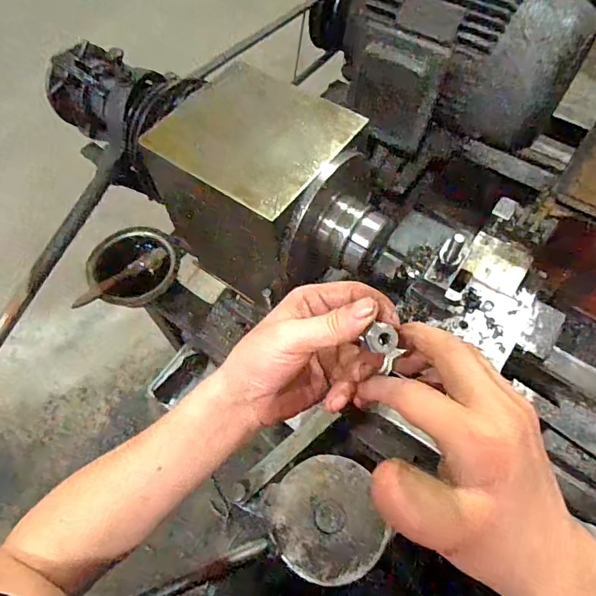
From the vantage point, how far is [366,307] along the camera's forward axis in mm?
258

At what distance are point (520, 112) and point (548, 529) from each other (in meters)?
0.520

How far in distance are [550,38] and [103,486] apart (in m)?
0.646

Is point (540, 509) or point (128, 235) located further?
point (128, 235)

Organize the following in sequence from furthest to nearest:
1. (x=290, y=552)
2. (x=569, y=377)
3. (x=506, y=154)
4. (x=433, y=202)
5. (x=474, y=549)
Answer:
1. (x=433, y=202)
2. (x=506, y=154)
3. (x=569, y=377)
4. (x=290, y=552)
5. (x=474, y=549)

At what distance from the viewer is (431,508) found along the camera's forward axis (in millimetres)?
207

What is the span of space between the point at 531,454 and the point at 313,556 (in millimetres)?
242

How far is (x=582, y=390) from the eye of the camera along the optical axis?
1.596 feet

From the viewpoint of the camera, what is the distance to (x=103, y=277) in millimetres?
656

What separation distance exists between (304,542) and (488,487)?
0.777ft

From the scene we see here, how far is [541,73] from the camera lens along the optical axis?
0.538 m

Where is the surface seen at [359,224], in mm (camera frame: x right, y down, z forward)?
(60, -72, 436)

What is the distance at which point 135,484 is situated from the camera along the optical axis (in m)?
0.304

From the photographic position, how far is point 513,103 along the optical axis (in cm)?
56.1

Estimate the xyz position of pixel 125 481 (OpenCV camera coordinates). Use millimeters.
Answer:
(-118, 125, 307)

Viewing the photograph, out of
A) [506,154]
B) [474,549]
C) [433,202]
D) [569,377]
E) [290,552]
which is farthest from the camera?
[433,202]

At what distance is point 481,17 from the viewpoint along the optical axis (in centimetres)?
55.2

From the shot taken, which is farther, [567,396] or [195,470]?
[567,396]

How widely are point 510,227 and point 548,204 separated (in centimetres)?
7.6

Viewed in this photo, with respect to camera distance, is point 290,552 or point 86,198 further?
point 86,198

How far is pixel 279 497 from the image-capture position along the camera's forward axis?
39.9 centimetres

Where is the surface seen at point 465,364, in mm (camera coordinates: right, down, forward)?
(85, 34, 228)
